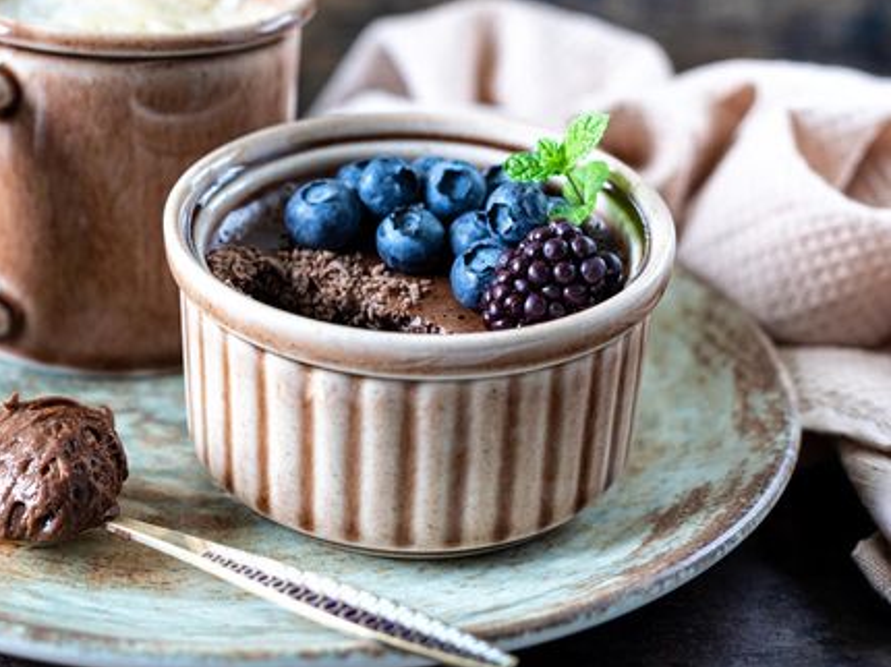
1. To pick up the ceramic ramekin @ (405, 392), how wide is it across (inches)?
3.2
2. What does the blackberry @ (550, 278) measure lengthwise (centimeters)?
2.5
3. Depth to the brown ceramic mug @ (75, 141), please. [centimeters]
50.8
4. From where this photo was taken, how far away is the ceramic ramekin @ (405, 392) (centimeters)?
44.0
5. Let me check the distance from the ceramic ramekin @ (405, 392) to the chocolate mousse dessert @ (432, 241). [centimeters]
4.6
